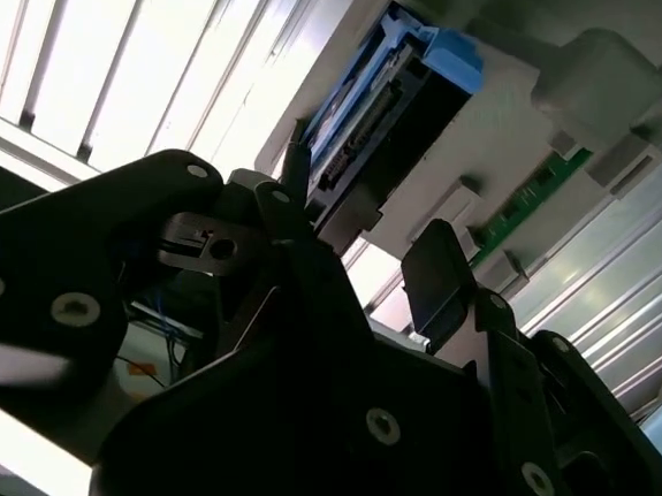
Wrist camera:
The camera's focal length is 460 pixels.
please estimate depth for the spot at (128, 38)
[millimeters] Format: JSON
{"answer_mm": 268}

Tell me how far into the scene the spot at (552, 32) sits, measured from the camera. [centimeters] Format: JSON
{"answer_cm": 25}

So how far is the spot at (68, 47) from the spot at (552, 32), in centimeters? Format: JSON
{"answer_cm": 29}

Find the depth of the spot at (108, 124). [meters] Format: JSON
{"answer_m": 0.30}

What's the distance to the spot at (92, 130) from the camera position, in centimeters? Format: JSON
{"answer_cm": 30}

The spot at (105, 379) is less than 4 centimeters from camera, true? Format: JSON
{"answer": false}

